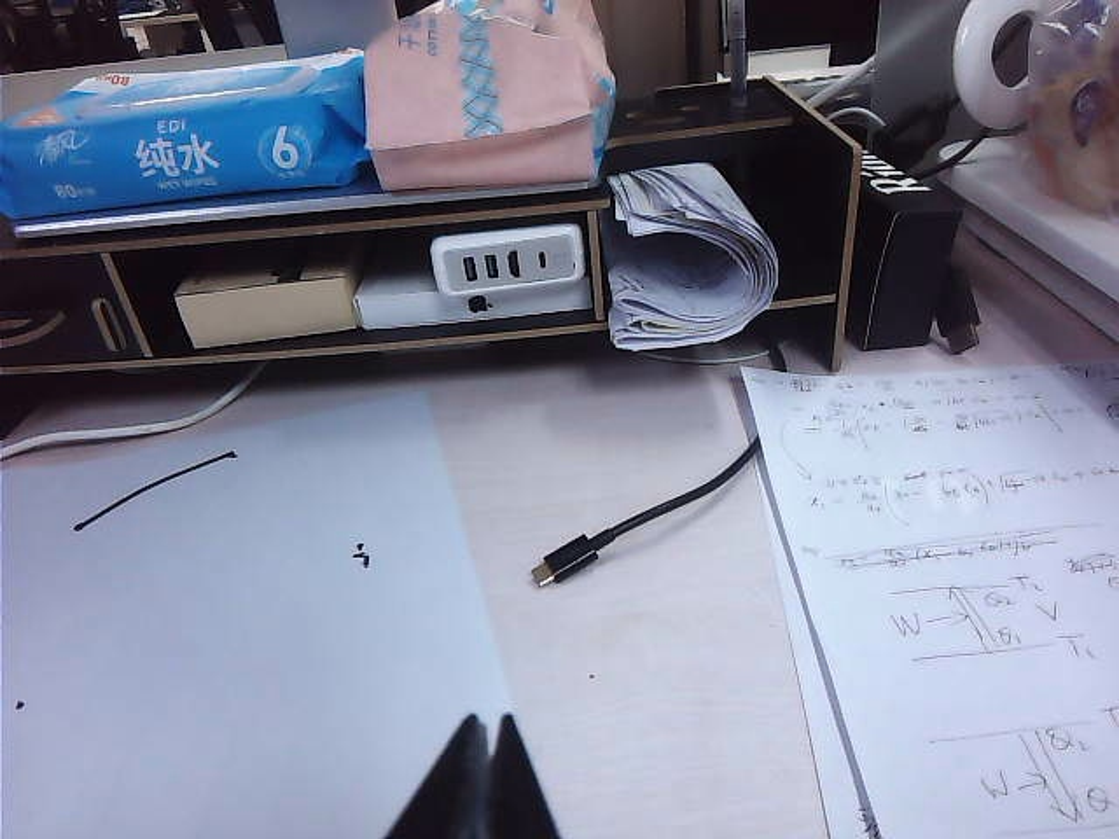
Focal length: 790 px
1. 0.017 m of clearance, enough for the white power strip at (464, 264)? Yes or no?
No.
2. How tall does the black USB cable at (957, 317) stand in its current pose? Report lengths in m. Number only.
0.035
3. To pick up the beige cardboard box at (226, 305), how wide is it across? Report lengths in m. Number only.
0.039
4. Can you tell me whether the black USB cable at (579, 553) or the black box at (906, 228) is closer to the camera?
black USB cable
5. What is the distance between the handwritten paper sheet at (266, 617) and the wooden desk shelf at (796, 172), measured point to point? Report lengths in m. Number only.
0.363
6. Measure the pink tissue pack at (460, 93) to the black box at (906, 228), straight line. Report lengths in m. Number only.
0.234
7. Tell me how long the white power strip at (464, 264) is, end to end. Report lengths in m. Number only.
0.076
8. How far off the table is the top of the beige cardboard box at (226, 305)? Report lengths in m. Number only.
0.076
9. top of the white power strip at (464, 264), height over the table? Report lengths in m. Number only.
0.091
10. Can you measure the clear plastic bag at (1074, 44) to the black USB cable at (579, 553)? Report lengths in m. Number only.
0.364
